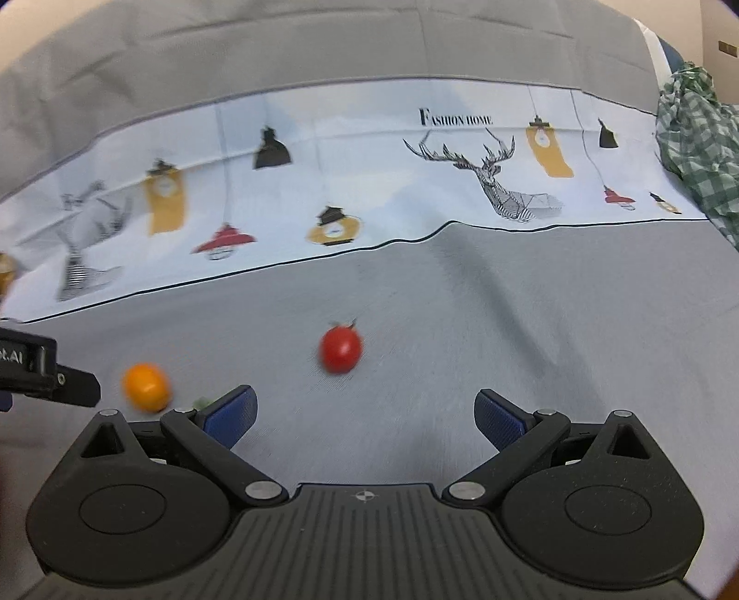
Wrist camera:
### Does the right half of the photo contain more or less of the orange fruit seen at (147, 387) than the left half?
Less.

### Sweeping the orange fruit seen at (147, 387) away from the tomato seen at (341, 349) means moving it which way in the image, right or left?
Left.

